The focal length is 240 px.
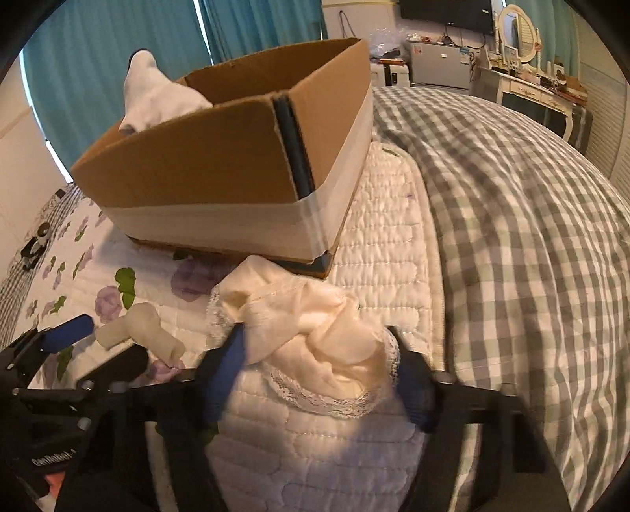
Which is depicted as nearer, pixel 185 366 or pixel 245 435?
pixel 245 435

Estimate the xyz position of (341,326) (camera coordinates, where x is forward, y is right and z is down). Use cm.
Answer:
(10.2, 1.2, 2.6)

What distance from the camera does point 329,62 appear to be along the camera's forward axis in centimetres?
7.8

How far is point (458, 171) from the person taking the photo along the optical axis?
0.16 metres

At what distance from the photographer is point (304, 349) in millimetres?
104

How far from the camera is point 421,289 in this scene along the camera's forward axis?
12.8 cm

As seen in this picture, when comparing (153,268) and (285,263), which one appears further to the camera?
(153,268)

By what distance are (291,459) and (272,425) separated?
2.1cm

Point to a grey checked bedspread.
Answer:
(531, 236)

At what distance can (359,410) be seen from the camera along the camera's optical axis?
0.10 m

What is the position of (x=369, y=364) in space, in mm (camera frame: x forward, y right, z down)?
(98, 25, 44)

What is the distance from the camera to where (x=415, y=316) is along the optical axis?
120 mm

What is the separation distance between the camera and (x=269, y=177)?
3.21 inches

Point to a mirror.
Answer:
(519, 51)

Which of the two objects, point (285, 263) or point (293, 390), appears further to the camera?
point (285, 263)

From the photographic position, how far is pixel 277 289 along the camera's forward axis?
0.11 metres

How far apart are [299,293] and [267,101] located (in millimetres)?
77

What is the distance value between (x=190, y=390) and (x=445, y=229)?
0.16 m

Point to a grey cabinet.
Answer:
(437, 63)

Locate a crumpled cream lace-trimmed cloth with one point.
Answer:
(315, 338)

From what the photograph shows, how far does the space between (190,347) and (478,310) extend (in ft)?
0.56
